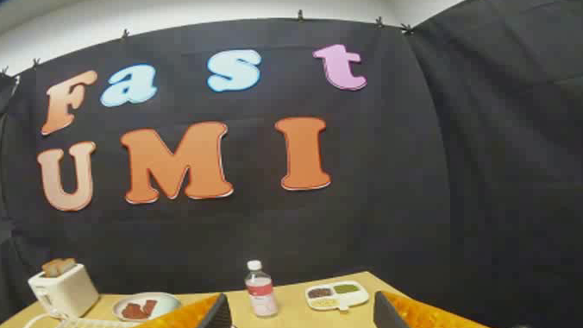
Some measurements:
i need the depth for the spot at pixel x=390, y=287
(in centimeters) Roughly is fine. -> 63 centimeters
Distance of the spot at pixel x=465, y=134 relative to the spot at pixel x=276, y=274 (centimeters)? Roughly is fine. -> 82 centimeters
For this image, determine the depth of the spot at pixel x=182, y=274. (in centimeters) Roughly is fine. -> 76 centimeters
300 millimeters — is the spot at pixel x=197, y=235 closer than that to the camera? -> no
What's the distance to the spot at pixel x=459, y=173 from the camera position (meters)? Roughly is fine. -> 0.86 meters
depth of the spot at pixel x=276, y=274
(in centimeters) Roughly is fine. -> 79 centimeters
